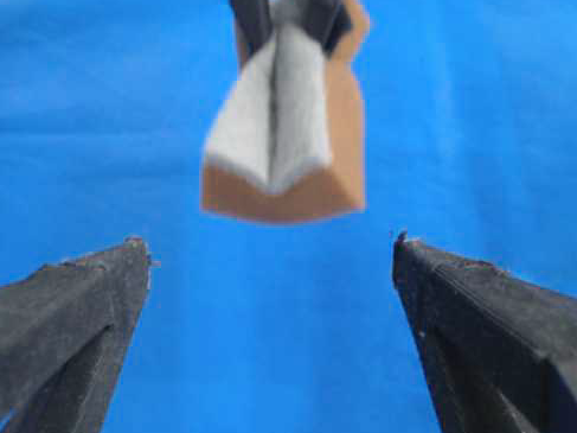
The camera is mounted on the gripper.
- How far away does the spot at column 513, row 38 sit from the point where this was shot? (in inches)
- 16.6 inches, roughly.
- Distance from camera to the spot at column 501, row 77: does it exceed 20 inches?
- no
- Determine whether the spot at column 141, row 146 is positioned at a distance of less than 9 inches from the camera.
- no
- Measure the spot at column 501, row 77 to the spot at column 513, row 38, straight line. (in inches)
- ~1.2 inches
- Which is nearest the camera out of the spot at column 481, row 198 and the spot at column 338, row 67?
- That's the spot at column 338, row 67.
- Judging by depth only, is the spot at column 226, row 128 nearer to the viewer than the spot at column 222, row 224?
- yes
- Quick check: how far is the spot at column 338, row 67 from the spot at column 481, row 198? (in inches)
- Estimated: 6.1 inches.
